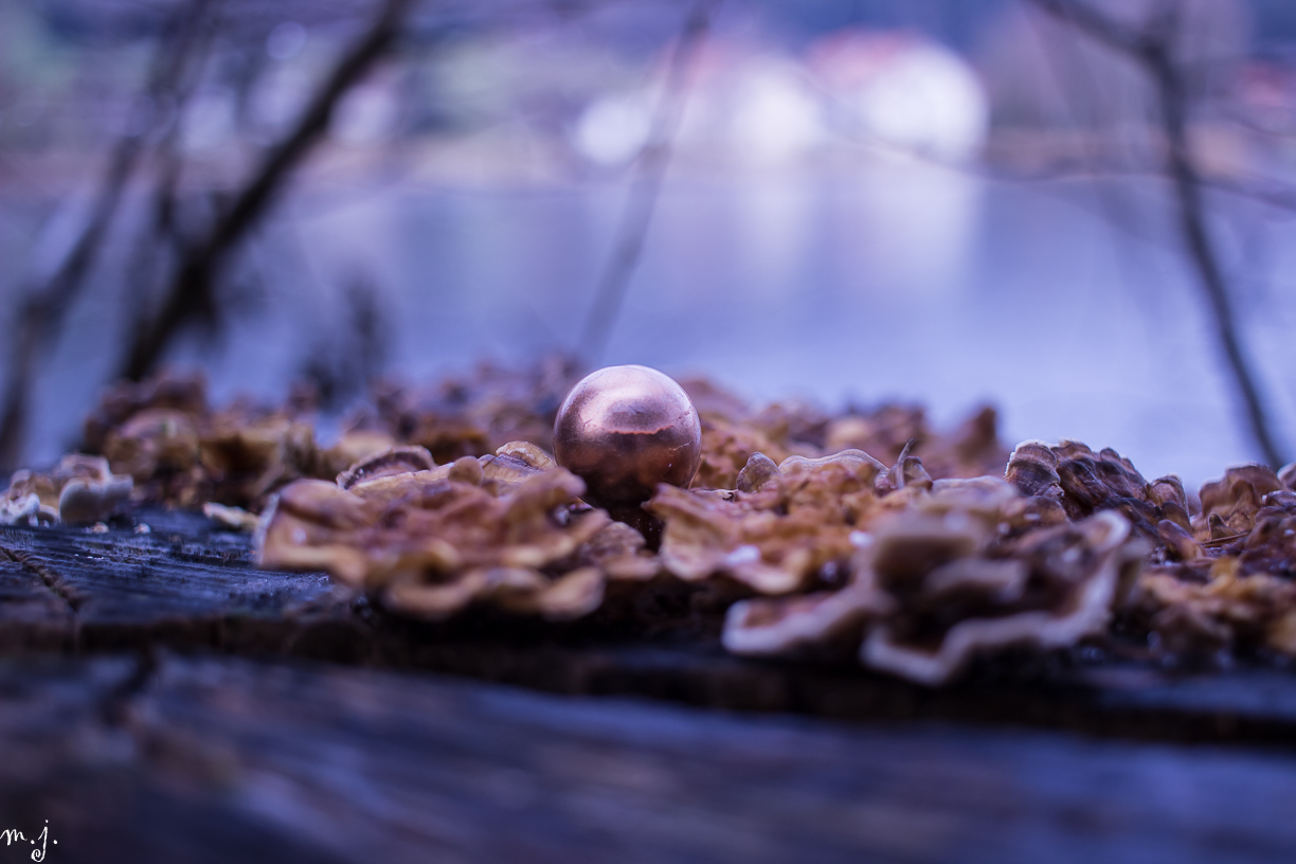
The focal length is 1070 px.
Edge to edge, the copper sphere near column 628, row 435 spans 2.1 cm.
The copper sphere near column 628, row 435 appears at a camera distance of 15.8 cm.
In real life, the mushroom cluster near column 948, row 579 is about 4.5 cm long.
